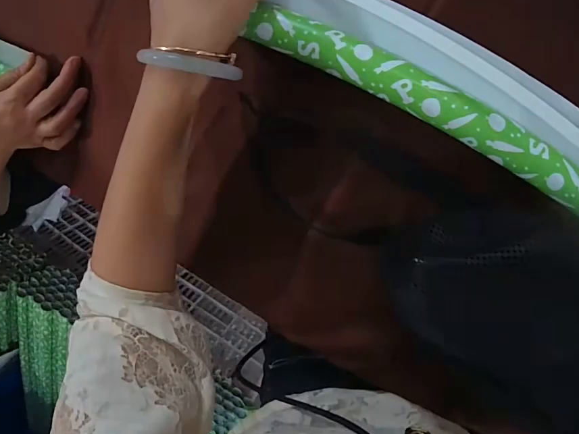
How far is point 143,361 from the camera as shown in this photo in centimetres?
25.6

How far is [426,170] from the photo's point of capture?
28.4 centimetres

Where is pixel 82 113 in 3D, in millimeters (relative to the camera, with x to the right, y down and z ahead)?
(-205, -104, 367)

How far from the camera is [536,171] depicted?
0.23 metres

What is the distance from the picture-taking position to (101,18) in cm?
32.4

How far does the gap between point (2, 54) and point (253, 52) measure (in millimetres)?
319

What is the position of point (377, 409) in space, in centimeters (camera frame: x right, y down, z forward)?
(7.8, 17.2, 33.7)

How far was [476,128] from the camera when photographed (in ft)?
0.78

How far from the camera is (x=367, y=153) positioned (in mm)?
294

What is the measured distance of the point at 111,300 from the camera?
0.27 m

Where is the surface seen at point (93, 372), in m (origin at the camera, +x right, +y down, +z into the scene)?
(-0.126, 0.098, 0.229)

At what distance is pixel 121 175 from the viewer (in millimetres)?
257

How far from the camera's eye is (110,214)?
26.9cm
